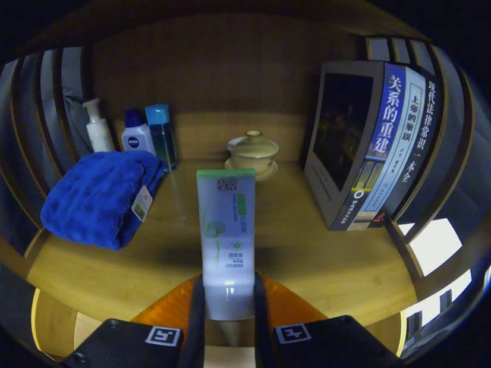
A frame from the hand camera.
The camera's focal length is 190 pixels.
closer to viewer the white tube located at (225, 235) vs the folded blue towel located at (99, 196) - The white tube
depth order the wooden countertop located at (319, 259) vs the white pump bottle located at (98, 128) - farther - The white pump bottle
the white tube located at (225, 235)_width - 33 millimetres
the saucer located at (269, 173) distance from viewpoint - 315 millimetres
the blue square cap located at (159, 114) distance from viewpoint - 275 millimetres
